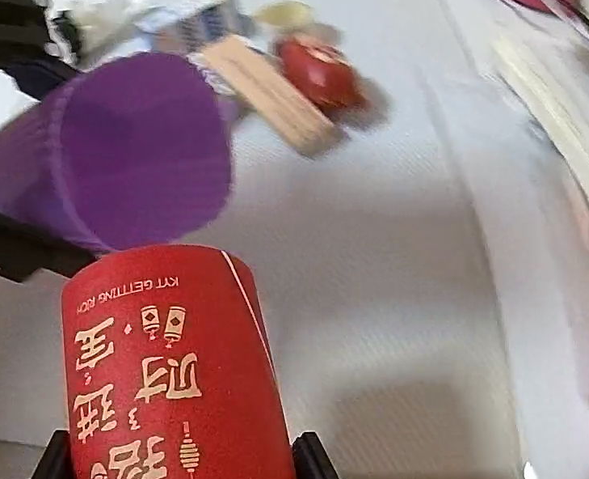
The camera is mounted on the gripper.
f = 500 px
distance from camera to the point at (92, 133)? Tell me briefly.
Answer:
Roughly 153 mm from the viewpoint.
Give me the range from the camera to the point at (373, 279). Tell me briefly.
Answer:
243 mm from the camera.
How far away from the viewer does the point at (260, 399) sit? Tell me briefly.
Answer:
Maybe 94 mm.
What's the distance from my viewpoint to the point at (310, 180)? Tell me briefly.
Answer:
Around 279 mm.
